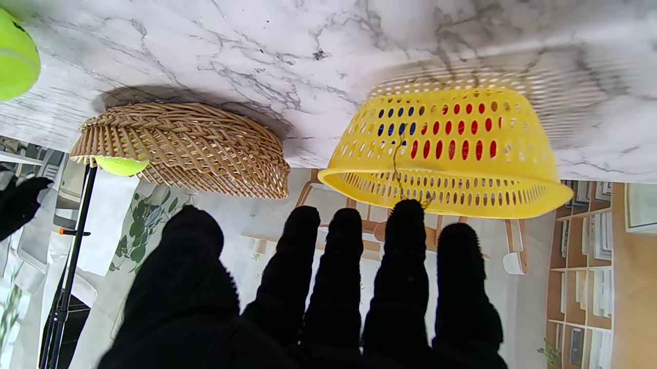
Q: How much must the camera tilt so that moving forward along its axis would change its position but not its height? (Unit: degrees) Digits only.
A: 10
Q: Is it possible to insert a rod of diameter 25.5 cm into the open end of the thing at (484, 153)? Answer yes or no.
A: no
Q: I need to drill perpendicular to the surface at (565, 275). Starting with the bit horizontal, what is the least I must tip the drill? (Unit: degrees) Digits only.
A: 2
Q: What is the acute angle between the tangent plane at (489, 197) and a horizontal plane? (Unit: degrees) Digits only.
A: 78
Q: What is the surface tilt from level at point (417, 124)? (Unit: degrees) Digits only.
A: 72
